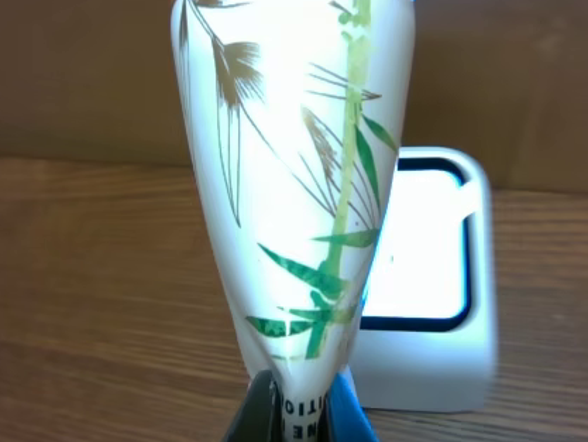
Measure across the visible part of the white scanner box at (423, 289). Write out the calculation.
Real size: about 13.7 cm
Endpoints: (423, 148), (423, 410)
Apparent size = 410 - 148 = 262 px
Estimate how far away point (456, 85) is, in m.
0.272
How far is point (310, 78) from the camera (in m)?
0.074
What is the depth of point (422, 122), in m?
0.299
